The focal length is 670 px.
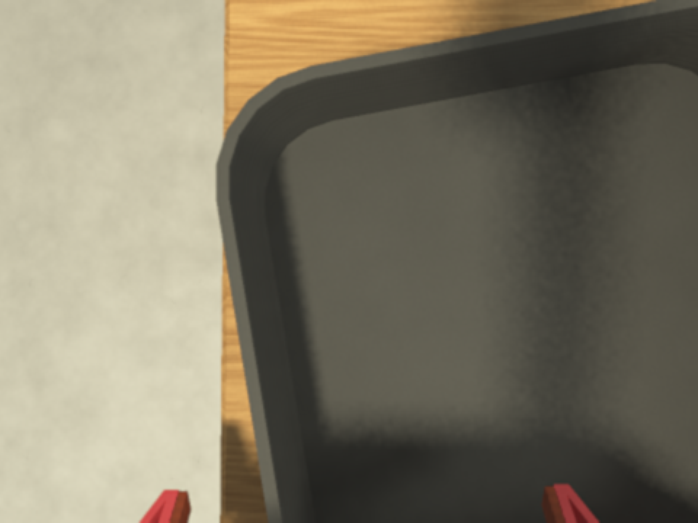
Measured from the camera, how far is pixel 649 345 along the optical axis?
16.6 cm

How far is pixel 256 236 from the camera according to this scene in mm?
160

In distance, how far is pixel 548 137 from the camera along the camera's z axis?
0.169m

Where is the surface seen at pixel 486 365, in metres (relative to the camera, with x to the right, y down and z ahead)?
(0.035, 0.026, 0.169)

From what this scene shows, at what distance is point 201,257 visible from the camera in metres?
1.035

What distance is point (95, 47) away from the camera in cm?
106.0

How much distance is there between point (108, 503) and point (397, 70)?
1.054 m

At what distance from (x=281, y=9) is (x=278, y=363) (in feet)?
0.309

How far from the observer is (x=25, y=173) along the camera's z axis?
3.486 feet

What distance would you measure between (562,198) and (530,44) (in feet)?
0.148

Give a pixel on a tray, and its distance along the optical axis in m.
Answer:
(543, 272), 0.168 m

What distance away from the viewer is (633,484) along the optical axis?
165mm

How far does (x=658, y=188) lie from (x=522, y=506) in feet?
0.287

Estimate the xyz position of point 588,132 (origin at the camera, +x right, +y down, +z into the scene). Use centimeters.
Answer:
(6.1, -3.3, 16.9)

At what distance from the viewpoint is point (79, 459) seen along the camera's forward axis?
1.041m
